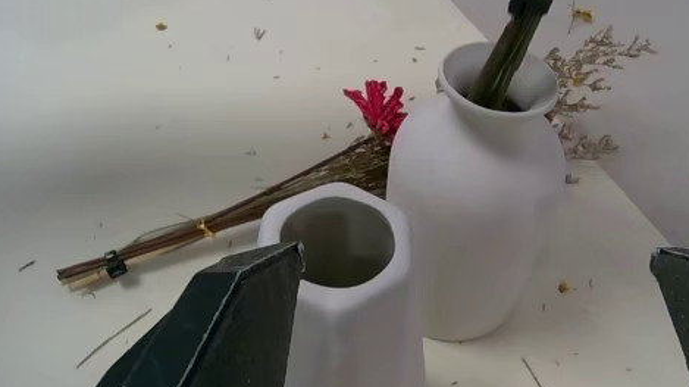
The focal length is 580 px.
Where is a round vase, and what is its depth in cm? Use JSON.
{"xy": [475, 206], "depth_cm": 22.5}
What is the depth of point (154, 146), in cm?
35.3
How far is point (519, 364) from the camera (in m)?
0.292
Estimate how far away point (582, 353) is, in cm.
30.2
